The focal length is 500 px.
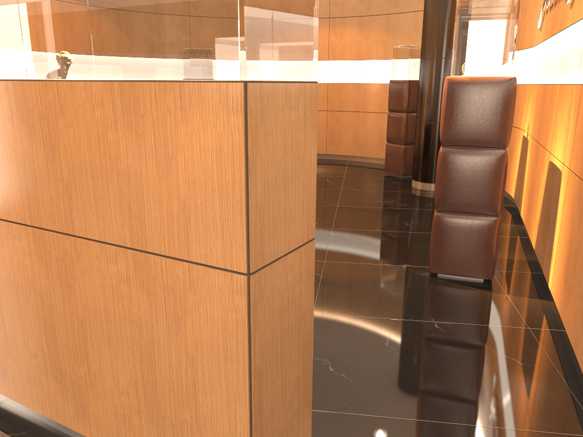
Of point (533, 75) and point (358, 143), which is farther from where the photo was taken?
point (358, 143)

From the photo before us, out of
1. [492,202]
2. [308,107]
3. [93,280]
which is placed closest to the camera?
[308,107]

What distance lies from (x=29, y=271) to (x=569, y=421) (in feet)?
7.73

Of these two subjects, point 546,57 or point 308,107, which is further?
point 546,57

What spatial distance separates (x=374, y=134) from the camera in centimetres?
932

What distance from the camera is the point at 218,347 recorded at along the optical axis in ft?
4.94

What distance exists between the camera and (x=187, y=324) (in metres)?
1.55

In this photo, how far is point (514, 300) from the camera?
11.5ft

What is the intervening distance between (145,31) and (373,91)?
819 centimetres

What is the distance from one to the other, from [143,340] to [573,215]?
252cm

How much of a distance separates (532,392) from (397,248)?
2.20m

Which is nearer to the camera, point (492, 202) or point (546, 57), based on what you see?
point (492, 202)

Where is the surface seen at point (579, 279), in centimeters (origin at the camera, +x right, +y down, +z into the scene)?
(152, 32, 266)

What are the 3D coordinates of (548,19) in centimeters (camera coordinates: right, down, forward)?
(238, -185, 468)

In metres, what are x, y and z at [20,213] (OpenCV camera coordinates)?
(-1.00, -0.02, 1.85)

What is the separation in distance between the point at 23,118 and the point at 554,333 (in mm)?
3008

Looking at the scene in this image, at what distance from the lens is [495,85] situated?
3421 millimetres

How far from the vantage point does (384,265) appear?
13.6 ft

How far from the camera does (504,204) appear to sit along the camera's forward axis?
20.6 feet

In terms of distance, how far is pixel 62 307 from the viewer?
6.09ft

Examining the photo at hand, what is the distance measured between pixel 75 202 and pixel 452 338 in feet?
7.33

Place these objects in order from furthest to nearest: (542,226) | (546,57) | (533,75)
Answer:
(533,75), (546,57), (542,226)

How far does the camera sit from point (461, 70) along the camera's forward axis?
138 inches
